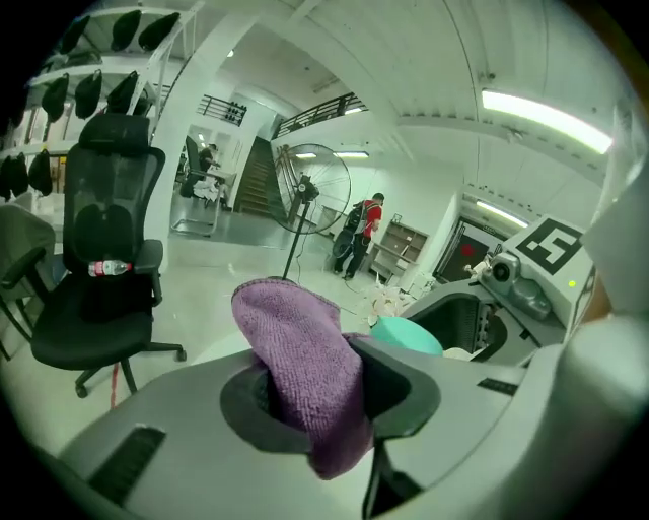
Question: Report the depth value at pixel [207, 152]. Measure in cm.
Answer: Approximately 317.2 cm.

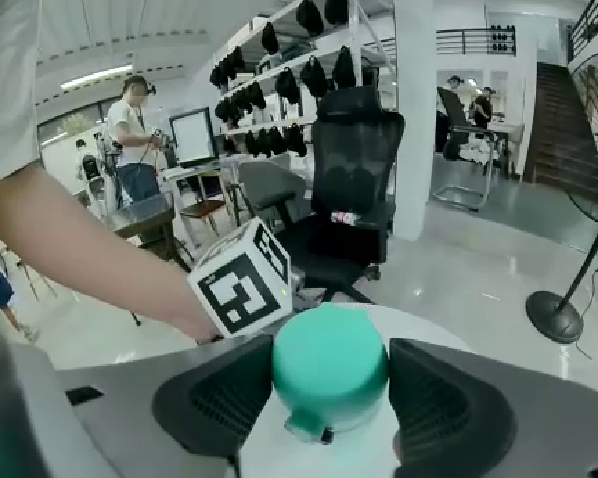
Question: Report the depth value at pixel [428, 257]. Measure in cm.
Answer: Approximately 146.6 cm.

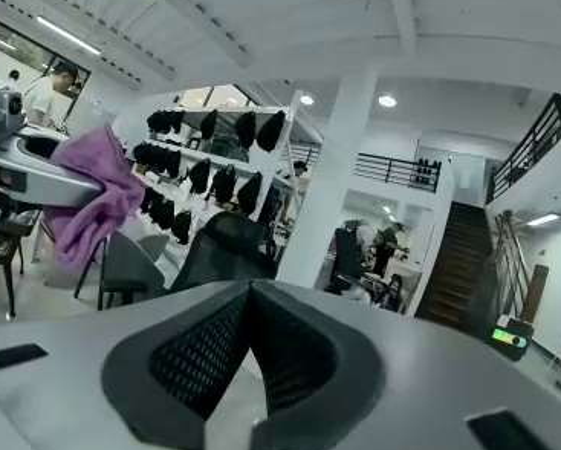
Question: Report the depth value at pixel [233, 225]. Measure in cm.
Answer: Approximately 121.8 cm.

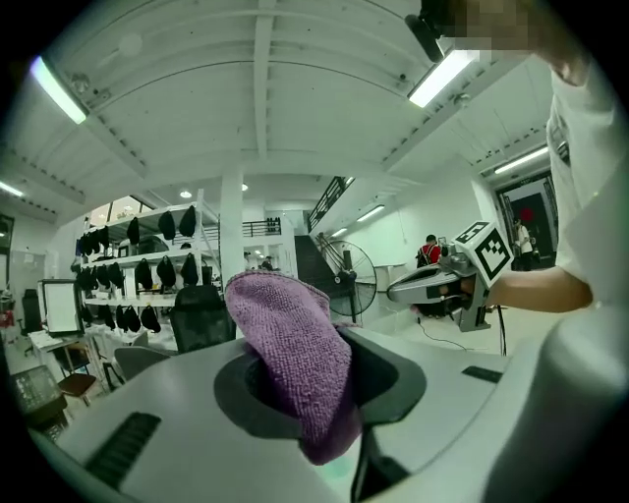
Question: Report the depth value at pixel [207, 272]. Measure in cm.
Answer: Approximately 113.7 cm.

